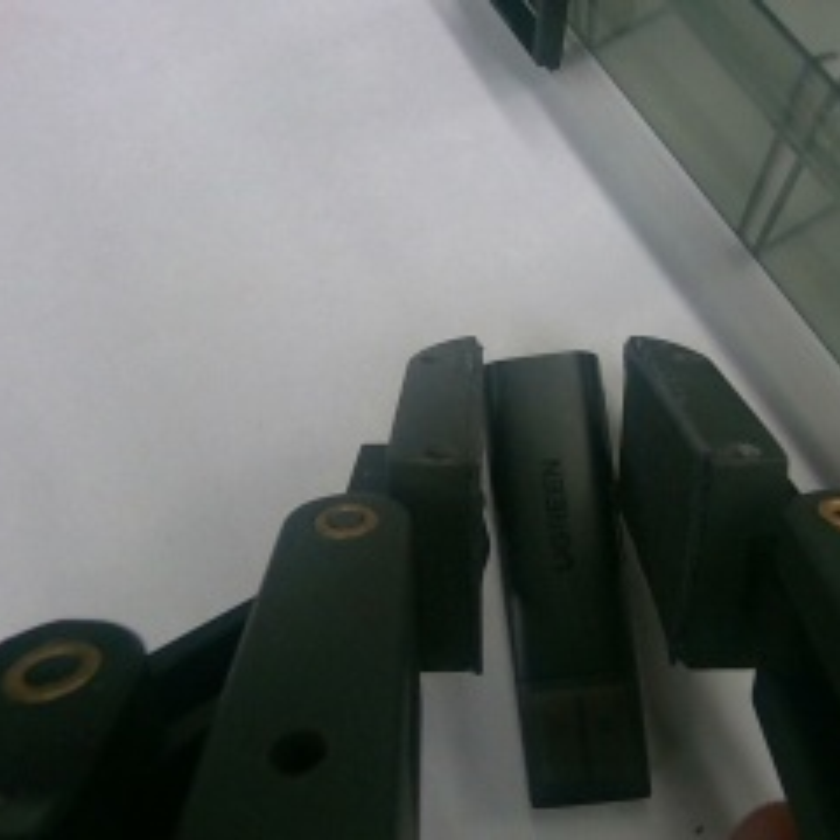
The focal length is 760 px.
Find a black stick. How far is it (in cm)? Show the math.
Position in the image: (561, 579)
Edges: (507, 586), (618, 573)
Apparent size = sqrt((618 - 507)**2 + (586 - 573)**2) = 112 px
Physical size ~ 1.5 cm
Depth = focal length * physical size / apparent size = 760 * 1.5 / 112 = 10.2 cm
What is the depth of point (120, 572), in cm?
11.6
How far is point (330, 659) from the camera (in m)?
0.06
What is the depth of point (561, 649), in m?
0.10
